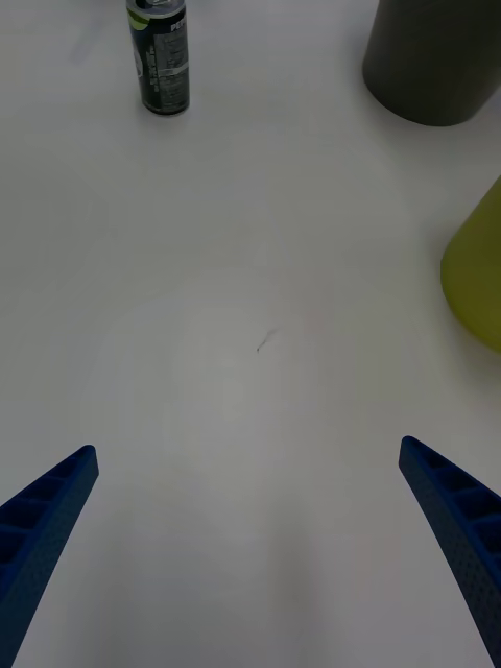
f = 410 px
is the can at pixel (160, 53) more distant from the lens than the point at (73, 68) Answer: No
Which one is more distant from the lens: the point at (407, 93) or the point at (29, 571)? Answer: The point at (407, 93)
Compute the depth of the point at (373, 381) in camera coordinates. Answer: 346 mm
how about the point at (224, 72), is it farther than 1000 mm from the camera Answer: No
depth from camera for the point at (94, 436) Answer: 300 mm
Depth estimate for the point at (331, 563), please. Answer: 289 mm
